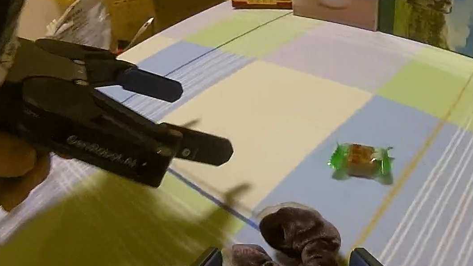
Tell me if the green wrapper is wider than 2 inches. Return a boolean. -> false
